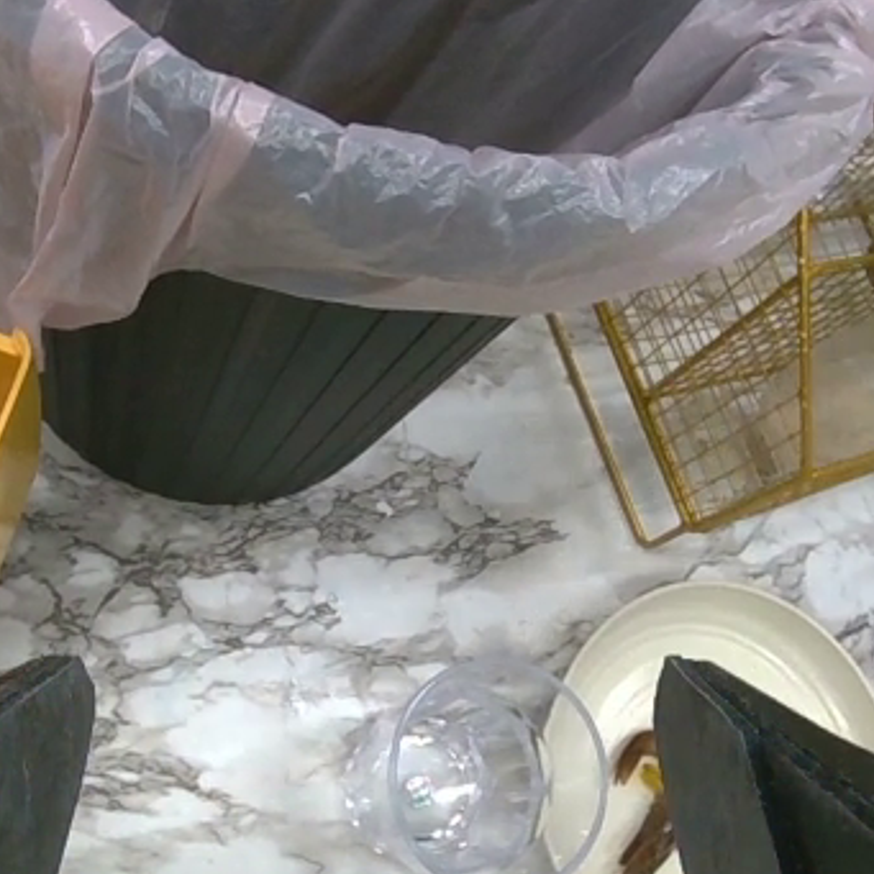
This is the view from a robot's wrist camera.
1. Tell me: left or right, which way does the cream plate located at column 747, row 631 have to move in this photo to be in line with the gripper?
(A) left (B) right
A
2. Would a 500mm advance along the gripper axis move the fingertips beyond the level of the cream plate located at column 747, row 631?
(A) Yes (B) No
A
